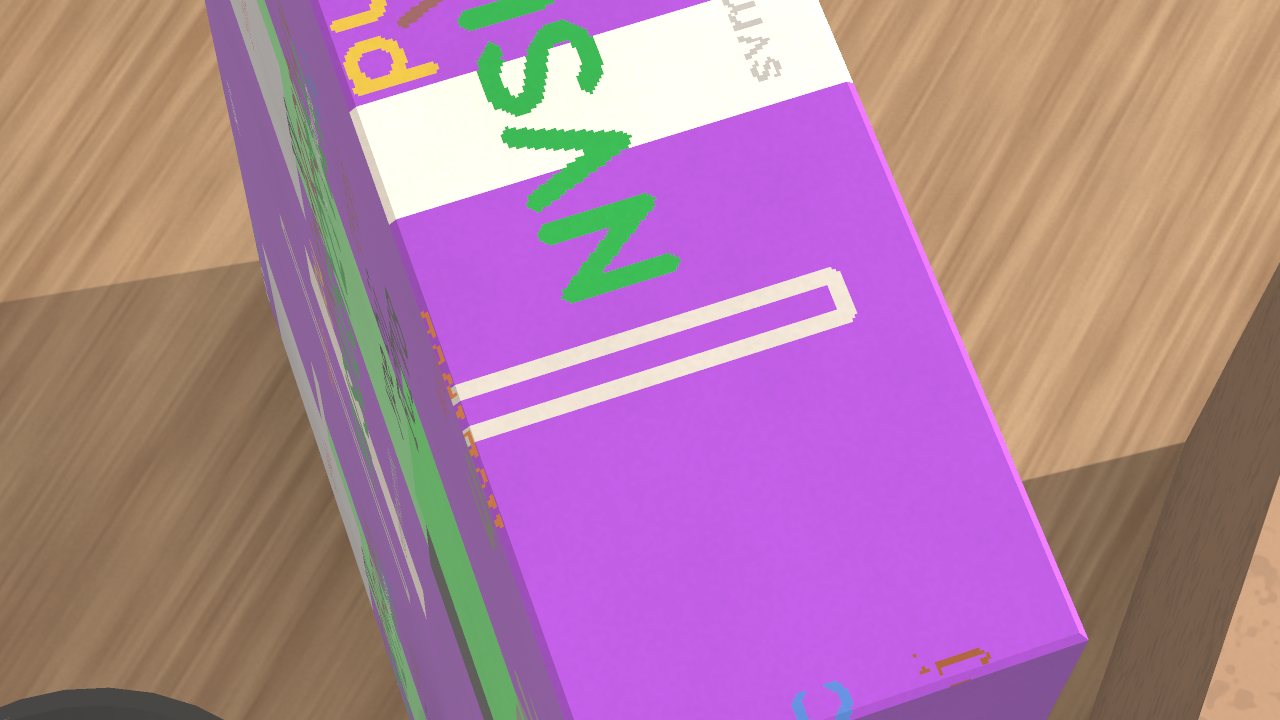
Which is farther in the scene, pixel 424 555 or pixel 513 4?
pixel 424 555

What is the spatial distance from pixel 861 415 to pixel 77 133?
38.1 centimetres

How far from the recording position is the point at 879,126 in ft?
2.21

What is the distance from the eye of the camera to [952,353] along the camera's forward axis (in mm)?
321

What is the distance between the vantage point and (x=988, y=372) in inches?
25.68

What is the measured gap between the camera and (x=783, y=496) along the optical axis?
0.32m

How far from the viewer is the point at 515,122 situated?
330 mm

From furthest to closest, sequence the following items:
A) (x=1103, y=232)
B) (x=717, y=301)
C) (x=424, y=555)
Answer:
1. (x=1103, y=232)
2. (x=424, y=555)
3. (x=717, y=301)

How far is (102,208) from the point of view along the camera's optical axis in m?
0.66

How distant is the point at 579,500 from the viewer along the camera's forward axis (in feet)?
1.03

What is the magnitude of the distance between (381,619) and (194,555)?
0.05m

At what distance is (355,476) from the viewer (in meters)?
0.54

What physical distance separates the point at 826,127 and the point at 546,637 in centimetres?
6.4

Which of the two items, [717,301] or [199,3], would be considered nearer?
[717,301]

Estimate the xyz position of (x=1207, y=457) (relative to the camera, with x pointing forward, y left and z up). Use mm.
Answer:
(562, -102, -18)

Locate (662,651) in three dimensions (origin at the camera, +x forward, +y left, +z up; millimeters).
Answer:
(308, -2, -29)

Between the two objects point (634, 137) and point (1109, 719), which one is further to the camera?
point (1109, 719)

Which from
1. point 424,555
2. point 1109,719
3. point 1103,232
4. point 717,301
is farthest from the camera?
point 1103,232

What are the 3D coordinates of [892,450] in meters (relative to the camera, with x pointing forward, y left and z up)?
(0.317, -0.026, -0.009)

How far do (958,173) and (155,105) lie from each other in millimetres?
173

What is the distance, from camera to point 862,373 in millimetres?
320

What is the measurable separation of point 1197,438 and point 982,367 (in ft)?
0.19
